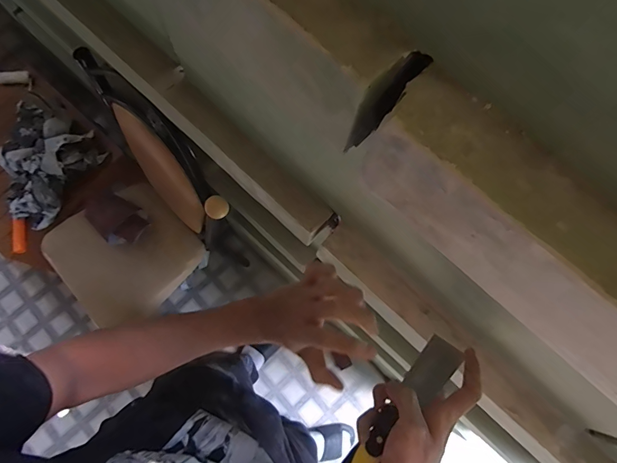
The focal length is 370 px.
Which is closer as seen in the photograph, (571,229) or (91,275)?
(571,229)

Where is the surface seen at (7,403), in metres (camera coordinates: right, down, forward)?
(-0.250, 0.142, 0.300)

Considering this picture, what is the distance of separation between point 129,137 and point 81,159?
31.7 centimetres

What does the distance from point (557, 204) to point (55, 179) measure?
1.186 metres

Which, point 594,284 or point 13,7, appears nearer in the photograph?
point 594,284

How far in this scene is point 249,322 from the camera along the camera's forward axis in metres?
0.407

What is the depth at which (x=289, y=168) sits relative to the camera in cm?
44.0

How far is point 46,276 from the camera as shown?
1385mm

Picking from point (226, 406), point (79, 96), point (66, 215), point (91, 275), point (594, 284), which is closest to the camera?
point (594, 284)

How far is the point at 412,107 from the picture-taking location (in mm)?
175

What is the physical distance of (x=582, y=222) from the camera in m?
0.163

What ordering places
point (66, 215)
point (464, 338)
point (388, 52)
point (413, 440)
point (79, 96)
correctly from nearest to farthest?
point (388, 52) < point (413, 440) < point (464, 338) < point (66, 215) < point (79, 96)

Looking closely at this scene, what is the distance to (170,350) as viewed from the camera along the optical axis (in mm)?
410

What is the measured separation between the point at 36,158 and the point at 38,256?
0.894ft

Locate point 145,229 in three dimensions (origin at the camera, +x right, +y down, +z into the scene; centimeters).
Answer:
(-44.9, -0.5, 100.9)

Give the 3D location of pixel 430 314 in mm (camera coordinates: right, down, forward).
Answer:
(141, 97, 439)

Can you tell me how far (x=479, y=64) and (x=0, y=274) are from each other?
1.766 m

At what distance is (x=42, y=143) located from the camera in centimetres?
103.3

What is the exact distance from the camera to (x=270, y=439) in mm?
507

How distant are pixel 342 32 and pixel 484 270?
0.147m

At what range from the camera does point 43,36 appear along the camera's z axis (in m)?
1.208

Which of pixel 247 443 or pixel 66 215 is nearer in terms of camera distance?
pixel 247 443

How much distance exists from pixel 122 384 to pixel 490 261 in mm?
416
